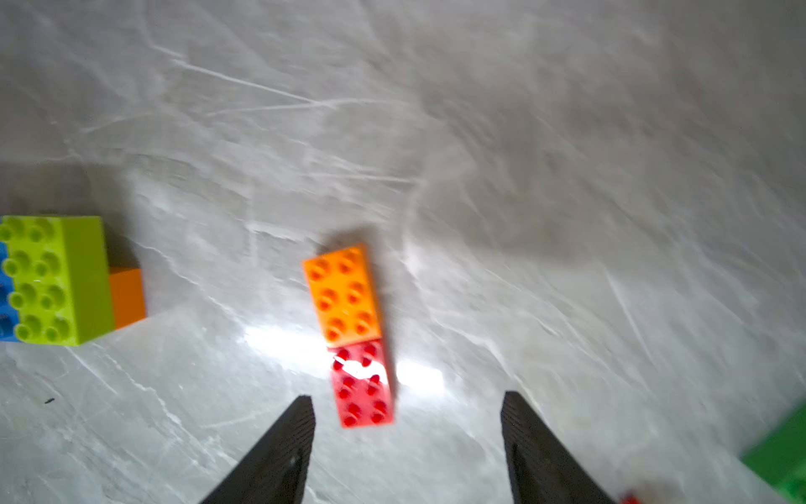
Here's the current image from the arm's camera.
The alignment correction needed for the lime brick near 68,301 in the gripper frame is 174 millimetres left and 0 millimetres up.
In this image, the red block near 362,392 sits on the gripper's left.
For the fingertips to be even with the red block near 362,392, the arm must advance 49 millimetres.
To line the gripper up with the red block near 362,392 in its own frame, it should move 23 millimetres left and 53 millimetres down.
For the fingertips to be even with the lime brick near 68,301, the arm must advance 56 millimetres.
